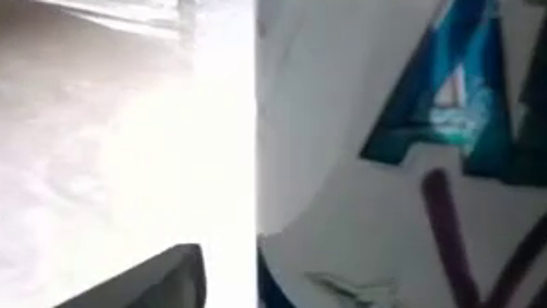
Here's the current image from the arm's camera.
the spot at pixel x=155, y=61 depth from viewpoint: 0.235 metres
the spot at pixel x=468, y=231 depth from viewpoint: 0.051 metres
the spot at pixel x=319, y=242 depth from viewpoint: 0.061 metres
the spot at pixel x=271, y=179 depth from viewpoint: 0.067 metres
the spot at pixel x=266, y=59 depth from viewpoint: 0.064 metres
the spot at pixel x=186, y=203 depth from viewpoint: 0.162 metres
